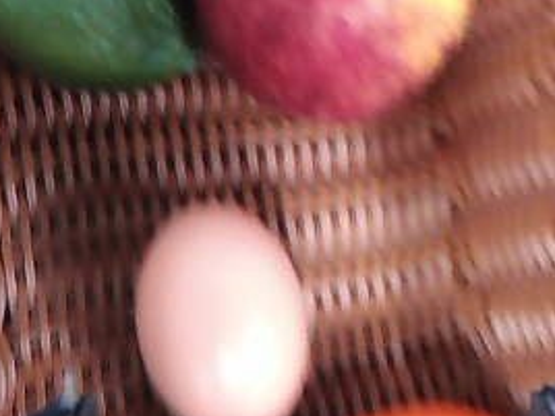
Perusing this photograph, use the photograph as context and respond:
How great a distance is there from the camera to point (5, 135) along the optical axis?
0.270 metres

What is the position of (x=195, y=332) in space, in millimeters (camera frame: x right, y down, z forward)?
(-20, 30, 230)

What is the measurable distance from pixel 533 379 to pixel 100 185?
133 millimetres

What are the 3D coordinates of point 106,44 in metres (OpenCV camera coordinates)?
(-0.042, -0.040, 0.234)

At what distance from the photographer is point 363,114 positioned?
24.2cm

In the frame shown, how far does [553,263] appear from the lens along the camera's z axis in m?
0.246

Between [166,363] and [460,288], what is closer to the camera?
[166,363]

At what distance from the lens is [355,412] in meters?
0.271

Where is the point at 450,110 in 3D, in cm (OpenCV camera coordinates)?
(5.1, -2.9, 27.5)

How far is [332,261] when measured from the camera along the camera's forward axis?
0.905 feet

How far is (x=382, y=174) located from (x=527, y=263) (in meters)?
0.051

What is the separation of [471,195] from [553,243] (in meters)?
0.033

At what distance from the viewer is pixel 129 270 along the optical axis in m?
0.270

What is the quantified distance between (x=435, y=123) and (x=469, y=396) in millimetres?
81

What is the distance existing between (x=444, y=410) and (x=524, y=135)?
0.076 m

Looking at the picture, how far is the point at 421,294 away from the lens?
27.7 centimetres

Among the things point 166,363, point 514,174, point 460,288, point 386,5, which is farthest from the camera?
point 460,288

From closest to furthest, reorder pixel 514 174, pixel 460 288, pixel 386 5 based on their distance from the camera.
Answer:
pixel 386 5, pixel 514 174, pixel 460 288

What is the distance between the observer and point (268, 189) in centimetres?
27.6

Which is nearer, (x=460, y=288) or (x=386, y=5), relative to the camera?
(x=386, y=5)

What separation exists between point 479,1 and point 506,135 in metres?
0.040

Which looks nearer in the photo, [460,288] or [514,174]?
[514,174]

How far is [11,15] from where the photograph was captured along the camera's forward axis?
0.744 feet
